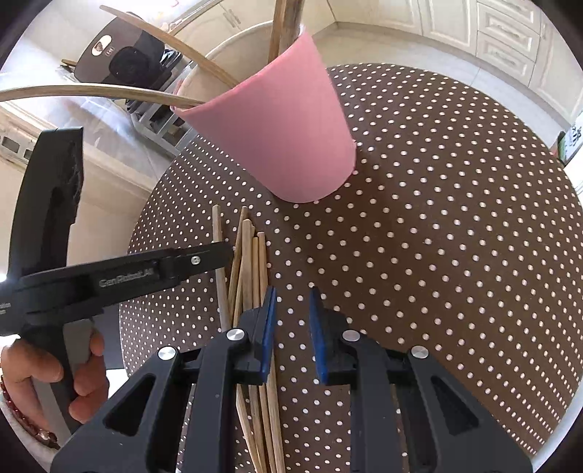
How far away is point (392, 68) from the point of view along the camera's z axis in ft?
0.56

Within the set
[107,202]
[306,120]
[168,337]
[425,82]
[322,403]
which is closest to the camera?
[306,120]

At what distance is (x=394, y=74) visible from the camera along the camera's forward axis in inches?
6.57

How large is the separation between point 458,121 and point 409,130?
1.99 inches

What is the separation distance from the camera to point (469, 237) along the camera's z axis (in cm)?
11.4

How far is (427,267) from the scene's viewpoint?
12.2 cm

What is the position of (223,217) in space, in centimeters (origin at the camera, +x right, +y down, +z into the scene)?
(-6.2, -1.7, 19.8)

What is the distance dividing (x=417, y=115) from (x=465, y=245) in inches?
4.52

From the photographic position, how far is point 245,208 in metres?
0.18

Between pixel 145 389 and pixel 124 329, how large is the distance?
0.28 m

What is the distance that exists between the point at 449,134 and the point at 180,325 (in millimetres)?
295

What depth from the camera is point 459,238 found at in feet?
0.38

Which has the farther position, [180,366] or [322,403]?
[322,403]

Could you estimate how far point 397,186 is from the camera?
0.470 ft

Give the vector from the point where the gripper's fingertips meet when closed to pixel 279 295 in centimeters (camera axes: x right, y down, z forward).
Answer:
(-1.0, 0.5, 2.7)

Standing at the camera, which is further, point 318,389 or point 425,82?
point 425,82

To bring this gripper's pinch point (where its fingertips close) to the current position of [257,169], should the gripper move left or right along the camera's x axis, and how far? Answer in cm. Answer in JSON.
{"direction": "left", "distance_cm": 2.2}

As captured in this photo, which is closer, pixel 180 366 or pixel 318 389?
pixel 180 366

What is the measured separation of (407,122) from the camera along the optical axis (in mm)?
151

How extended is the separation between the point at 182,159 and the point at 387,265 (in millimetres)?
268

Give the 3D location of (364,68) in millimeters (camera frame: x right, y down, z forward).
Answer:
(79, -181, 183)

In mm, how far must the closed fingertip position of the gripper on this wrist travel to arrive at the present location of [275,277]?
35

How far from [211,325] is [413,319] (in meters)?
0.16

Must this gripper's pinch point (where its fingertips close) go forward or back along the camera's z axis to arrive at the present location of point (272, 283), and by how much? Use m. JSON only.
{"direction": "forward", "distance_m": 0.031}

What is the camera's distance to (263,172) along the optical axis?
13.4 centimetres

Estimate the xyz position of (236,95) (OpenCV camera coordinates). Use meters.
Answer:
(-0.021, -0.055, 0.073)

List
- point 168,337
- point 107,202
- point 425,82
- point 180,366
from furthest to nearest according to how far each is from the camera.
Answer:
point 107,202 → point 168,337 → point 425,82 → point 180,366
